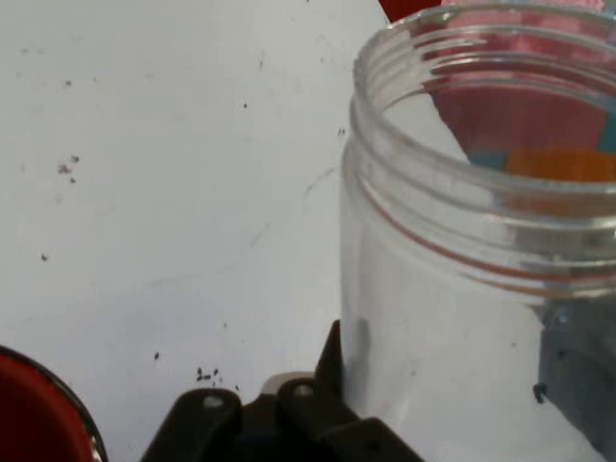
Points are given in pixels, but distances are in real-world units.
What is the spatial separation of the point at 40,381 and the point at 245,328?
115 mm

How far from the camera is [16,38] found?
0.535 metres

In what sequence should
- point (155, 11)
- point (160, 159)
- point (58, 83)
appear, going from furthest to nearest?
point (155, 11) → point (58, 83) → point (160, 159)

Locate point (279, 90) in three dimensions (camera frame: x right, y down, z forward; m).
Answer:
(-0.019, -0.095, 0.501)

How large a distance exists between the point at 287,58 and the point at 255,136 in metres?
0.097

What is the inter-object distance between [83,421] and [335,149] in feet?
0.846

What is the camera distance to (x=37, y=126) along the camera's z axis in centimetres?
46.0

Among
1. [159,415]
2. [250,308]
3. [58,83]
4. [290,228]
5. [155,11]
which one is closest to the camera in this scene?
[159,415]

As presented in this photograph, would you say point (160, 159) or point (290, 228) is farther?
point (160, 159)

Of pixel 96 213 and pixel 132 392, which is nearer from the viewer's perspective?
pixel 132 392

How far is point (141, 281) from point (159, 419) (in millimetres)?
81

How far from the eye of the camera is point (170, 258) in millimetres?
382

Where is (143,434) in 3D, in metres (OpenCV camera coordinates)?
(-0.067, 0.083, 0.307)

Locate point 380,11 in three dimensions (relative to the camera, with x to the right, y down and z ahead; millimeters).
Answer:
(57, -174, 592)

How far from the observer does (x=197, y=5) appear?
1.919 feet

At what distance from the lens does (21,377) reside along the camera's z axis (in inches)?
10.00

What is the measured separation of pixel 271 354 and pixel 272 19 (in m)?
0.322

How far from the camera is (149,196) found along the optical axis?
416 mm

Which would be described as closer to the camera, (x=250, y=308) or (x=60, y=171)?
(x=250, y=308)

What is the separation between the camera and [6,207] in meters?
0.405

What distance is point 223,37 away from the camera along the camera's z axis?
55.1 cm

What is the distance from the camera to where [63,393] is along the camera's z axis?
24.8cm

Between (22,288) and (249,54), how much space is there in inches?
9.83
